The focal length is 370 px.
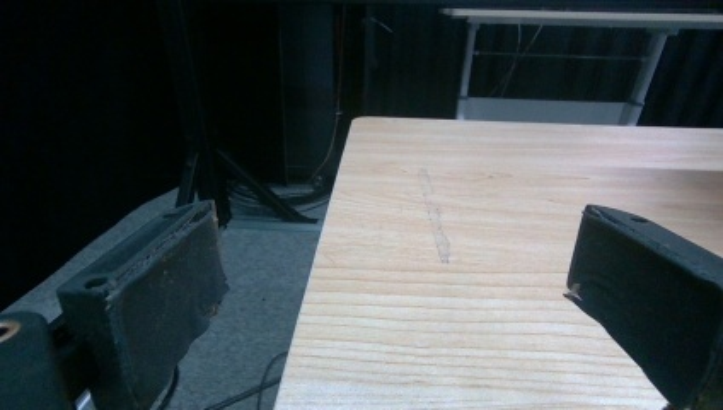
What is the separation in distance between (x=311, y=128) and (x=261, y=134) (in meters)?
0.170

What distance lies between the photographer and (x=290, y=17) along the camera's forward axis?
1.100 m

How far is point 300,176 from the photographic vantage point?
53.07 inches

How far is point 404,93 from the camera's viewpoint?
1281mm

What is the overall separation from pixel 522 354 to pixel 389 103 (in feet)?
3.964

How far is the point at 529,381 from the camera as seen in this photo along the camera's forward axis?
0.507 ft

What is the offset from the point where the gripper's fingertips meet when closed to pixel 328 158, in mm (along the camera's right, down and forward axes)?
(-128, -175, 1199)

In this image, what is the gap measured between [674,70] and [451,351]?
5.284ft

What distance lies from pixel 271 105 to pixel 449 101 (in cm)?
60.7

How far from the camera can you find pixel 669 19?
0.963 m

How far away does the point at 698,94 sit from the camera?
1.306 meters

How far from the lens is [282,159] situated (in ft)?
4.293

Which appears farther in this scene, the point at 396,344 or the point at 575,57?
the point at 575,57

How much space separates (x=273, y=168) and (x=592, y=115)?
1.087 metres

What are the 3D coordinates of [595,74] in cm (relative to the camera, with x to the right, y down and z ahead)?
(80.2, -44.9, 125.8)

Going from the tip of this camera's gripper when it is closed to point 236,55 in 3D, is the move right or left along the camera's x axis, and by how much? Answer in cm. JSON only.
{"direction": "left", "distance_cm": 39.8}

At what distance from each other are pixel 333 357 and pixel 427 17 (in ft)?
4.037

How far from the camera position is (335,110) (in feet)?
4.052

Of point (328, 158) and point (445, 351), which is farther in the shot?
point (328, 158)

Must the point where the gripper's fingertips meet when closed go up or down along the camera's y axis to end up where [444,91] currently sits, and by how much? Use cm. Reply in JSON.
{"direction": "up", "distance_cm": 40.1}

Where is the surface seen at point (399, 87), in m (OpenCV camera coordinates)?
(0.131, -0.403, 1.273)

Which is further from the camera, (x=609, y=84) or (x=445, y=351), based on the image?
(x=609, y=84)

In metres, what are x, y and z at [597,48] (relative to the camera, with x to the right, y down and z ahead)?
(0.785, -0.520, 1.221)

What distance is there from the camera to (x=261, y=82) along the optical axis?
1181 millimetres

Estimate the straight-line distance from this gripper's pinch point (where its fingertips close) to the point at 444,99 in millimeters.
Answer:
1265
